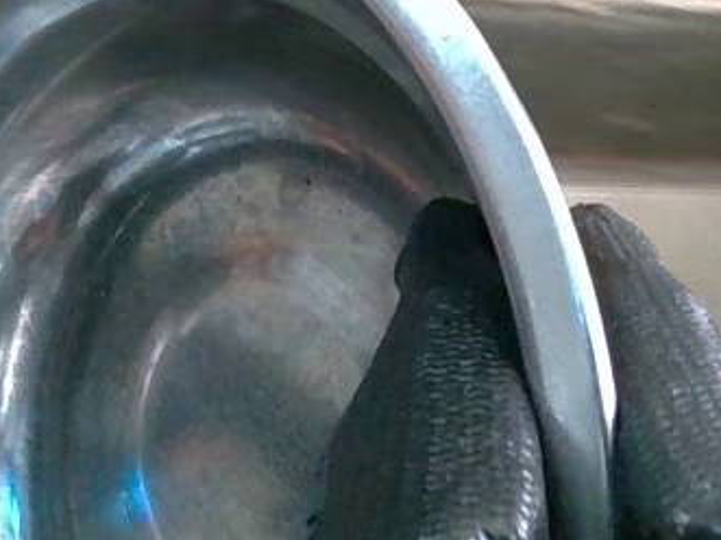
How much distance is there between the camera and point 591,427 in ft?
0.204

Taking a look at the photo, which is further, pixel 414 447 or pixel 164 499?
pixel 164 499

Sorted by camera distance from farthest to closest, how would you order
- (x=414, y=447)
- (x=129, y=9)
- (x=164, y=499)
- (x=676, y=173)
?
(x=676, y=173), (x=164, y=499), (x=129, y=9), (x=414, y=447)

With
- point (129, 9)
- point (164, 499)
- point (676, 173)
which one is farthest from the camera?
point (676, 173)

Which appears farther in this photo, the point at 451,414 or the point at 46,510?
the point at 46,510

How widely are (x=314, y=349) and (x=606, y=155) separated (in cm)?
30.6

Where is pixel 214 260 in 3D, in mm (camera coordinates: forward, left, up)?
(149, 24, 2)

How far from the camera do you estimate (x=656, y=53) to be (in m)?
0.381

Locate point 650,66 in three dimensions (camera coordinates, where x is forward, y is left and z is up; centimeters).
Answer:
(38.4, -13.1, 9.2)

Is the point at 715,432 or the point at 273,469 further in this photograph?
the point at 273,469

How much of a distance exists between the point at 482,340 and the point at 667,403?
0.014m

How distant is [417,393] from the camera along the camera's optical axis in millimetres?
62

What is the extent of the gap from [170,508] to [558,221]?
0.350 ft

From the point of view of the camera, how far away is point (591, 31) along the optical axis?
0.377 m

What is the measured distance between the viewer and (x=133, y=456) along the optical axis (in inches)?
6.15

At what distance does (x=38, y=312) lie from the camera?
15.8 centimetres

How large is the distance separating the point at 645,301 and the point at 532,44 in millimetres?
332

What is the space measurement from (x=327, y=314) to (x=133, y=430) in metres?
0.043

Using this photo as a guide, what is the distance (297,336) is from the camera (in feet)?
0.460

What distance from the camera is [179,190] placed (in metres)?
0.149

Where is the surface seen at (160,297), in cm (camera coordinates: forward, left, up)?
(15.4, 3.3, -0.4)

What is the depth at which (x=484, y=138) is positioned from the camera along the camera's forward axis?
0.219 ft
